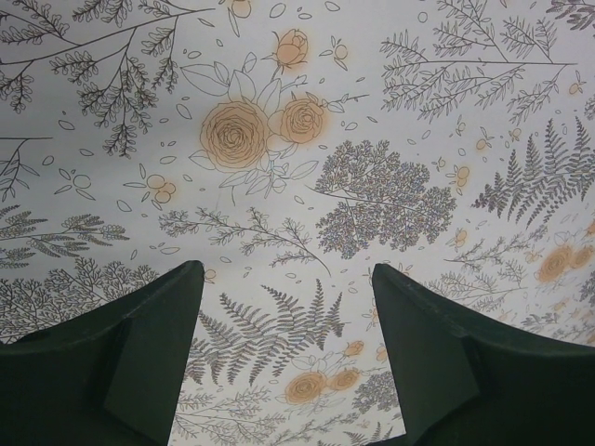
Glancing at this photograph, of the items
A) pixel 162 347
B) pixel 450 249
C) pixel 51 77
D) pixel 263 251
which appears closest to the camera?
pixel 162 347

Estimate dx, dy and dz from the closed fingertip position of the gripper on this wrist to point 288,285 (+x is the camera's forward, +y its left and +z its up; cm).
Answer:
(12.0, 0.0, -2.6)

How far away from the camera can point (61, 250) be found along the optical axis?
20.2 cm

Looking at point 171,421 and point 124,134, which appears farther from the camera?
point 124,134

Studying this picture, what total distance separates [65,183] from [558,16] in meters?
0.326

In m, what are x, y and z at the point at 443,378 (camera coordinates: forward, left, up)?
(0.083, -0.035, -0.035)

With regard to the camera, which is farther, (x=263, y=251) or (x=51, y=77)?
(x=263, y=251)

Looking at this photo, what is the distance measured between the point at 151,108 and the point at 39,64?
50 millimetres

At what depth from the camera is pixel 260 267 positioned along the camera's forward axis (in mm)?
253

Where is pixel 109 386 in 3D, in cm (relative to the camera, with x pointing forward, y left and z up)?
(7.4, 3.7, -3.3)

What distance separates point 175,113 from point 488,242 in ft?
0.932

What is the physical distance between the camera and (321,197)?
0.803ft

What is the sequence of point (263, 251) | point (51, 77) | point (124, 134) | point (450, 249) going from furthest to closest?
point (450, 249) → point (263, 251) → point (124, 134) → point (51, 77)

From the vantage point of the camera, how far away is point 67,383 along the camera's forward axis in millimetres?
61

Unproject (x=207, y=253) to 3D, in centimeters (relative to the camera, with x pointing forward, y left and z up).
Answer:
(23.5, 5.3, -1.7)

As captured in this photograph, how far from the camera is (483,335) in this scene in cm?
7.5

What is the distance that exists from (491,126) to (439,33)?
8.6cm

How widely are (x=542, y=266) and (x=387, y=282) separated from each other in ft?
1.095

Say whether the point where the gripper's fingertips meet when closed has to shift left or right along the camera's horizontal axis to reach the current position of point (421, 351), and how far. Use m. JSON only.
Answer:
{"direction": "right", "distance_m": 0.036}

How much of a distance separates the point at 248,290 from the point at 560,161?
28.5 centimetres

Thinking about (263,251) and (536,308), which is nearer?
(263,251)

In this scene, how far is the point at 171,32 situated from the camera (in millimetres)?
174

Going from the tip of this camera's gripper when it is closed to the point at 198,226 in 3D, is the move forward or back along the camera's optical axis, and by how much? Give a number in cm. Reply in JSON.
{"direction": "forward", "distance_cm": 7.5}

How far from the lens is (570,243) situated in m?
0.373

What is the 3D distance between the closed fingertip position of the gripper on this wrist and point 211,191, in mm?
90

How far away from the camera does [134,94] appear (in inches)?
7.12

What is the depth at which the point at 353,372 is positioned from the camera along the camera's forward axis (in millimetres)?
344
